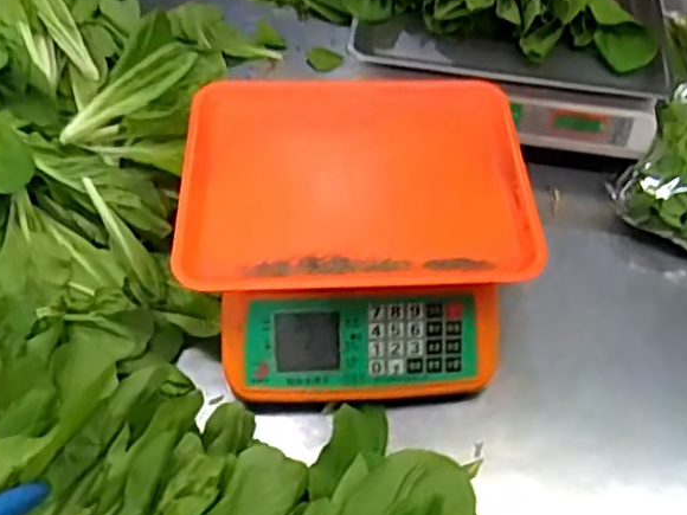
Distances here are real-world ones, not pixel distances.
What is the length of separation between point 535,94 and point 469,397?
32.9cm

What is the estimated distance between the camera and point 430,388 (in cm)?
61.5

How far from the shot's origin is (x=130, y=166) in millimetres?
700

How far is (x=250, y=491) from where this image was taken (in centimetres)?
52.5

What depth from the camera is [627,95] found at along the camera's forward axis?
2.380 feet

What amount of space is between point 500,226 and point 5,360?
0.409m

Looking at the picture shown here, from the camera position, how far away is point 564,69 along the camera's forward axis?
77.0 centimetres

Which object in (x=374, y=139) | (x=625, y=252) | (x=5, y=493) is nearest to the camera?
(x=5, y=493)

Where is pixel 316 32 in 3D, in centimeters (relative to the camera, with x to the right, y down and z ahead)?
(-3.6, -30.4, 93.1)

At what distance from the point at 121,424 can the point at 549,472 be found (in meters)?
0.351

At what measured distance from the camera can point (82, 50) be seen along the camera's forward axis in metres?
0.718

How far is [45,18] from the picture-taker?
713 millimetres

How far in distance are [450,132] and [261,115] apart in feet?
0.592

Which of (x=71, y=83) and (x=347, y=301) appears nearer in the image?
(x=347, y=301)

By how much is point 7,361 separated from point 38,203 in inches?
7.38

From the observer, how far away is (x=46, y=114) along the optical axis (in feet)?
2.314

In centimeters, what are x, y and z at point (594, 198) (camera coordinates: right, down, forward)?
(28.4, -6.7, 77.1)

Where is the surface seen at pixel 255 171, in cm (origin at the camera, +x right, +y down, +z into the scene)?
(-7.8, -7.7, 62.6)

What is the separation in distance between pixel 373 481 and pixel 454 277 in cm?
17.1

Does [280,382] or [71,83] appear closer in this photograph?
[280,382]

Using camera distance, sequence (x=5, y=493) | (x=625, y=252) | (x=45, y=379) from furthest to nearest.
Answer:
(x=625, y=252) > (x=45, y=379) > (x=5, y=493)

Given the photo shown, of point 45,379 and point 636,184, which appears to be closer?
point 45,379

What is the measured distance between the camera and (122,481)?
517mm
